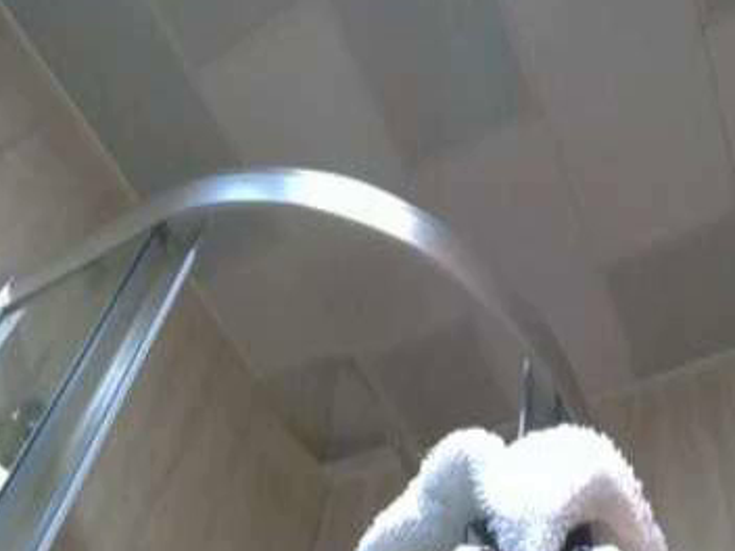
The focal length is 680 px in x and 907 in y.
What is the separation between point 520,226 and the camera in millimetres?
1375

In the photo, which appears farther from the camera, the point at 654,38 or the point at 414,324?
the point at 414,324

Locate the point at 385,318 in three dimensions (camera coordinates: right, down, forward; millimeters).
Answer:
(46, 73, 1563)

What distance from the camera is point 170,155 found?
152.4cm

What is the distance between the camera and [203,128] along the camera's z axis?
146.9cm

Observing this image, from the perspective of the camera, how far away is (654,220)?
1.289 metres

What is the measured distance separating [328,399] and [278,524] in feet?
1.442

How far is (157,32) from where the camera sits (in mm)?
1397

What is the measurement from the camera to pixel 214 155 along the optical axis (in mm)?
1478

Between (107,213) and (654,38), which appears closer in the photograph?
(654,38)

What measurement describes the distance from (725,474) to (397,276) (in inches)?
29.54

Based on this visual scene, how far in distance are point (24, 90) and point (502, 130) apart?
933 mm

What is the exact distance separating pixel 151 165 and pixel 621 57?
981 mm

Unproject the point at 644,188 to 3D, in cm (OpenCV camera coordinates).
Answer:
(54.0, -12.9, 126.5)

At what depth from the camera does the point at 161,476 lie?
147.2 cm

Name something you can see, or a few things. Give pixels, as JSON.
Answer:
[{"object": "towel", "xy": [510, 506]}]

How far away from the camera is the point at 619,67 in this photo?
1.175 m
